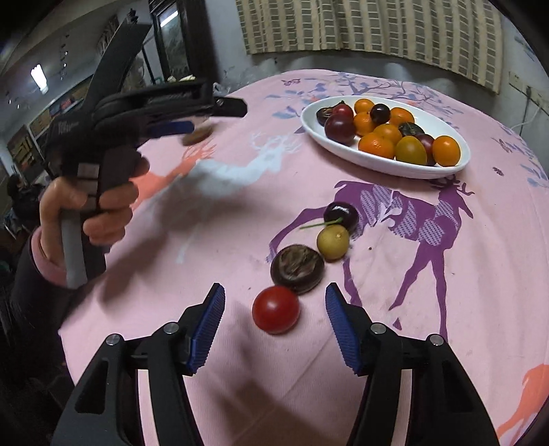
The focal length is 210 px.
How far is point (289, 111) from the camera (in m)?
0.361
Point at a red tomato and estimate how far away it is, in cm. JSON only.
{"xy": [276, 309], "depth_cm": 11.7}
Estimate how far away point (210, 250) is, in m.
0.185
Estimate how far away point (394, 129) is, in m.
0.205
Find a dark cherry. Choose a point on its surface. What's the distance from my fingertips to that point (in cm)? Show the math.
Where the fingertips would meet: pixel (277, 292), depth: about 12.9 cm
Dark cherry: pixel (340, 214), depth: about 16.2 cm
Ahead = object depth - fingertip depth = 16.2 - 12.9 = 3.3 cm
Right of the fingertips: about 5.0 cm
Down from the fingertips: about -5.1 cm
Total distance = sqrt(ahead^2 + right^2 + down^2) = sqrt(3.3^2 + 5.0^2 + (-5.1)^2) = 7.9 cm
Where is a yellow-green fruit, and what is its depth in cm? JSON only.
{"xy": [333, 243], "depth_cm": 14.7}
